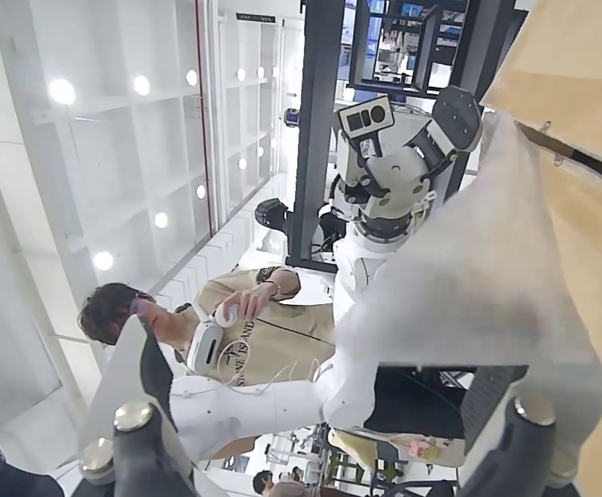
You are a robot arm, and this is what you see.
I need the actual distance from the spot at pixel [572, 11] to the spot at pixel [488, 369], not the on-screen one.
Around 258 millimeters.

When you look at this photo, can you tell me which of the two, the spot at pixel [435, 127] or the spot at pixel [488, 369], is positioned farther away from the camera that took it?
The spot at pixel [435, 127].

Answer this for the image: the spot at pixel [572, 11] closer to the camera than the spot at pixel [564, 257]? (Y/N)
N.

Could you estimate how far the spot at pixel [136, 87] is from the camera?
Around 4221 millimeters.

Need depth of the spot at pixel [563, 186] from the camera.
Around 188 millimeters.

What depth would a depth sensor at the camera report for the spot at pixel [580, 258]?
Around 162 millimeters.

